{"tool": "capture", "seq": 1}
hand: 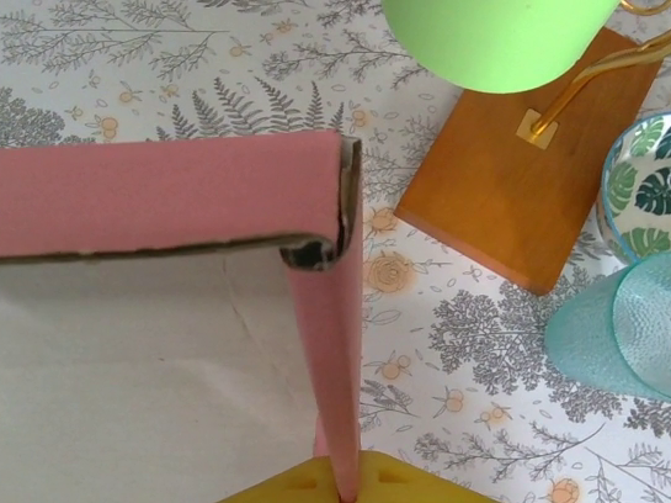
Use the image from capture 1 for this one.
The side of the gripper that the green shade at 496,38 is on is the right.
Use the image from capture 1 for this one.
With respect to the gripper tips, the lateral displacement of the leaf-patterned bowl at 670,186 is 24 cm to the right.
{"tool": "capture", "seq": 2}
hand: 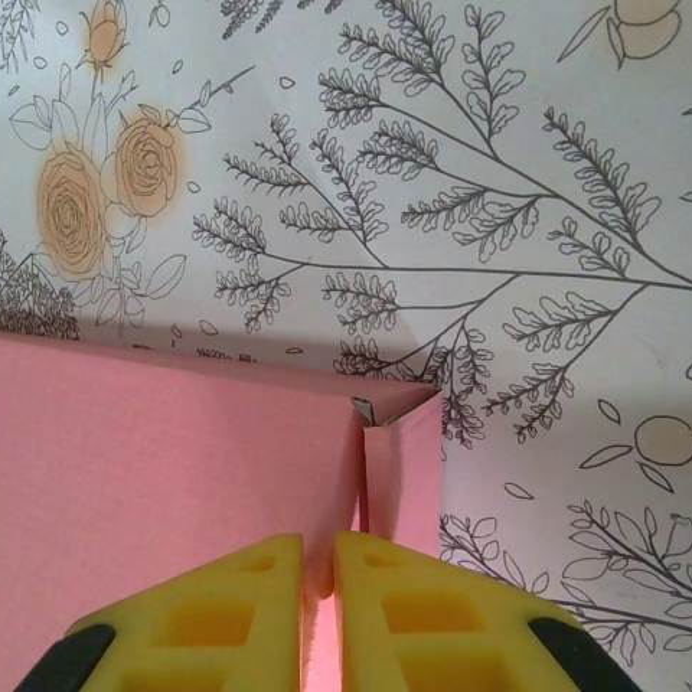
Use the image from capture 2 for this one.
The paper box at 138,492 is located 5 cm from the end effector's fingertips.
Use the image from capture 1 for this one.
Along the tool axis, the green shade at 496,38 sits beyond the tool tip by 11 cm.
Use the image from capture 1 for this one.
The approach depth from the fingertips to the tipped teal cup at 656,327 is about 19 cm.
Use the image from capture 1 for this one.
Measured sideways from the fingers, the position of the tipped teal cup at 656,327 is 20 cm to the right.
